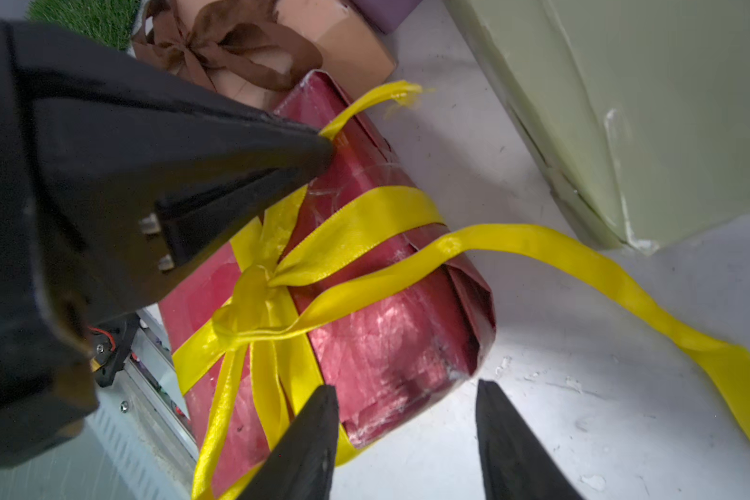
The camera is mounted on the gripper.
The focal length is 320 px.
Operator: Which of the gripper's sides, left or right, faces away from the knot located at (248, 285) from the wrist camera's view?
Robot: Right.
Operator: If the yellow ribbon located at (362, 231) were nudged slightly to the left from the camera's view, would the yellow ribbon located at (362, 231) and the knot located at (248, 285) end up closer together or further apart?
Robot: Closer together.
